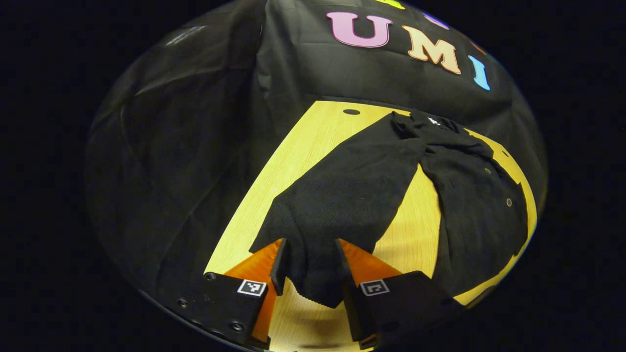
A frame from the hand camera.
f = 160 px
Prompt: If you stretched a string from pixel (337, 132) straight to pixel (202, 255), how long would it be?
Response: About 0.526 m.

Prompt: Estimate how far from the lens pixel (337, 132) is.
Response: Pixel (337, 132) sits about 0.316 m away.

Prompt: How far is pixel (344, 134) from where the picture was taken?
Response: It's 0.307 m away.

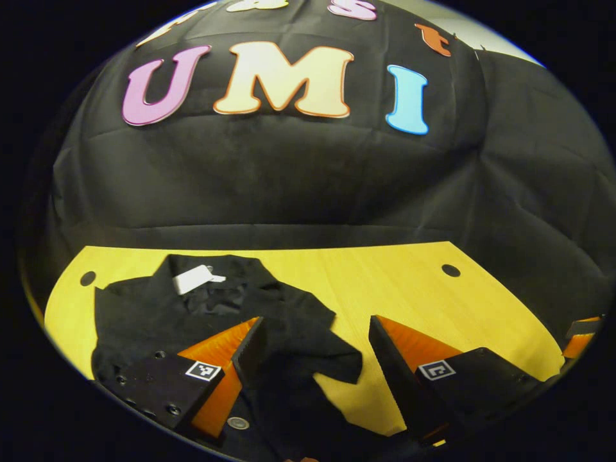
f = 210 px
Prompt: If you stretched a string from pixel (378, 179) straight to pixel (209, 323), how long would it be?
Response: About 0.549 m.

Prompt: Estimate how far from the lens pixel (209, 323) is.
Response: Pixel (209, 323) sits about 0.215 m away.

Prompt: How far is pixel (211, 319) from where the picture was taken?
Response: It's 0.224 m away.

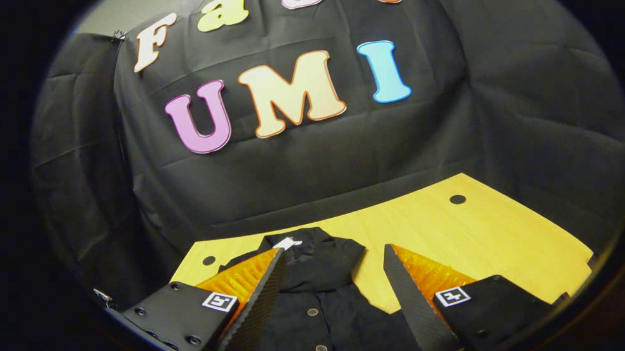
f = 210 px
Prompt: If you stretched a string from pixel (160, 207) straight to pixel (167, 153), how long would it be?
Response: About 0.311 m.

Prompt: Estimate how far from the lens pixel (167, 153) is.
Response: Pixel (167, 153) sits about 0.750 m away.

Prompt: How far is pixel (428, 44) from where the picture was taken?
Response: It's 0.638 m away.

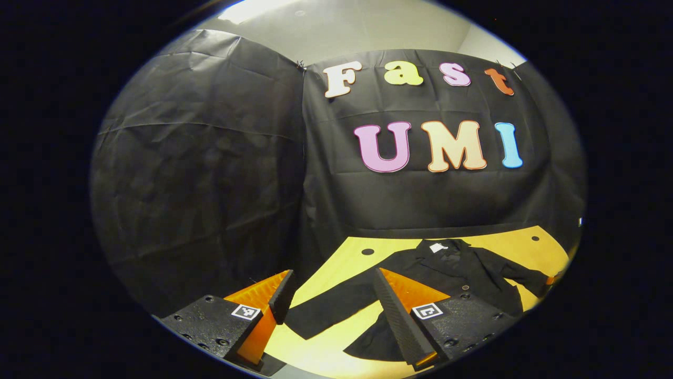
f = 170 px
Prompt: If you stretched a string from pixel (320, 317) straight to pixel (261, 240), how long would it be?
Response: About 0.437 m.

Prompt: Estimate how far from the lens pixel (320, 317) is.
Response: Pixel (320, 317) sits about 0.283 m away.

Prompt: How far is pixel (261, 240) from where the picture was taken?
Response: It's 0.607 m away.

